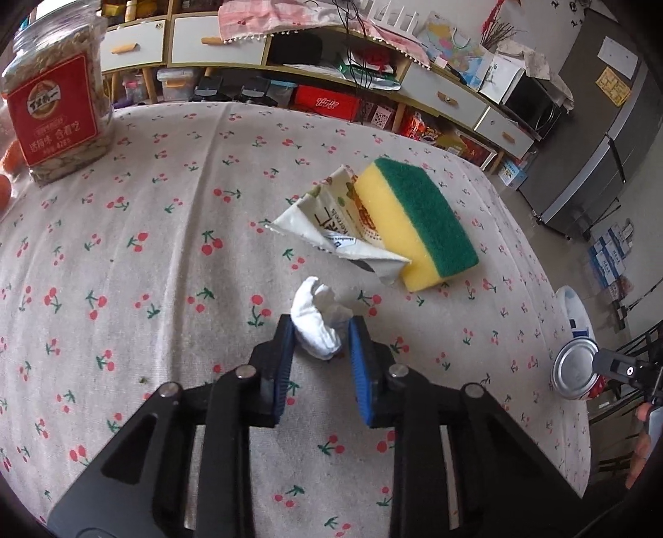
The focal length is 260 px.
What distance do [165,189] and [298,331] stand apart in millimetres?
125

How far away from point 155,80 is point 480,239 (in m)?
1.178

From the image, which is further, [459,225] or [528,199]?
[528,199]

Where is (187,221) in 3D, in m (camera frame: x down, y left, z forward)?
(-0.023, 0.077, 0.133)

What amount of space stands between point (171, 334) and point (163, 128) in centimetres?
18.6

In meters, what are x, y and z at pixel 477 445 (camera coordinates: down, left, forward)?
(0.046, -0.039, 0.041)

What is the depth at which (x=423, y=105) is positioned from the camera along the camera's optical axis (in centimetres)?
90.0

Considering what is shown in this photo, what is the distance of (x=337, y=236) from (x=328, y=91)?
39.58 inches

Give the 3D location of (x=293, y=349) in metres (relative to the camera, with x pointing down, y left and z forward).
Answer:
(0.040, 0.012, 0.109)

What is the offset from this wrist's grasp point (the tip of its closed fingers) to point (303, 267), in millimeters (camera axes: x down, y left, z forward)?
(-31, 9, 14)

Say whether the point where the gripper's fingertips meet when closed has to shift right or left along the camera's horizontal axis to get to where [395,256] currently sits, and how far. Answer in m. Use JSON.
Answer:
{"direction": "right", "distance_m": 0.039}

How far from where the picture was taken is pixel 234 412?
5.8 cm

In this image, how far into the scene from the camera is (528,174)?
119.3 cm

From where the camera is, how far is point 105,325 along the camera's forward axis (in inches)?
3.45

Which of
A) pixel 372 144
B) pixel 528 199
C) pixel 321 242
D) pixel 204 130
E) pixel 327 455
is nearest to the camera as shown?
pixel 327 455

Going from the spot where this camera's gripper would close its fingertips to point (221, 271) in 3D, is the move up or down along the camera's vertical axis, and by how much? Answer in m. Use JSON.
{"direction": "up", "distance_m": 0.029}

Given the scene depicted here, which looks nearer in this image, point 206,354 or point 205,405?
point 205,405

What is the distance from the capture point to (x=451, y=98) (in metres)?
0.855

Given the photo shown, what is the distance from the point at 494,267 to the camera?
0.652 ft

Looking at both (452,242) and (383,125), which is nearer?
(452,242)

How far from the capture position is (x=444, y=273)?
0.125 meters

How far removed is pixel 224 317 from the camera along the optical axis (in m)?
0.113

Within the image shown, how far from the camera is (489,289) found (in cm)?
18.1

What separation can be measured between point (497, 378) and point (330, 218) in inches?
6.43

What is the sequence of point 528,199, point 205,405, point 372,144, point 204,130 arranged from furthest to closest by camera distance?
point 528,199
point 372,144
point 204,130
point 205,405

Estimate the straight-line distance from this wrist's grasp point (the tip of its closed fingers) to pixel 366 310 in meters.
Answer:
0.029

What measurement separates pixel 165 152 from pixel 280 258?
129 millimetres
